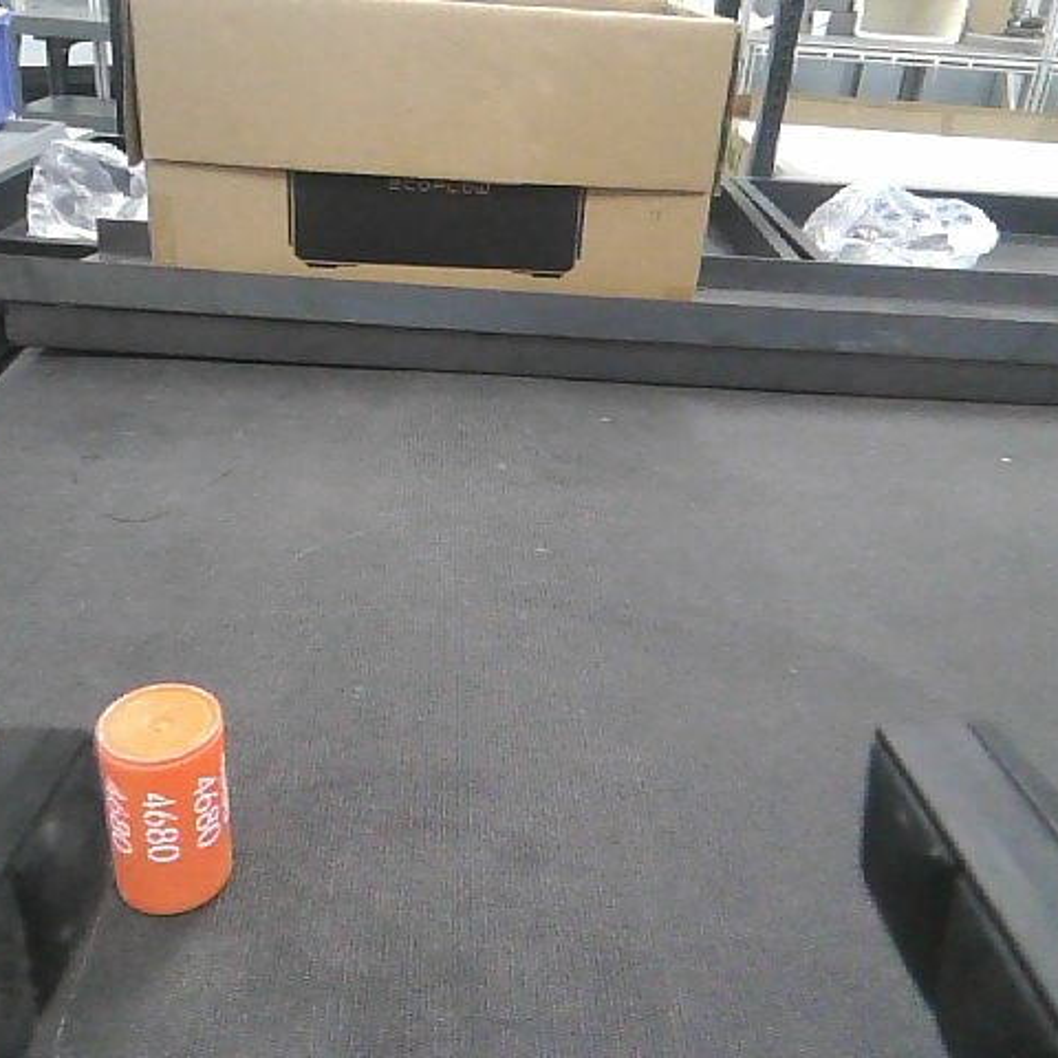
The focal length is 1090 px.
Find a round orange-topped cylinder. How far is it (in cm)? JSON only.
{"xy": [159, 737], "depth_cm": 40.4}
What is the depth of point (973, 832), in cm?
8.9
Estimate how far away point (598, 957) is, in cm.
42.8
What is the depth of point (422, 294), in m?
0.884
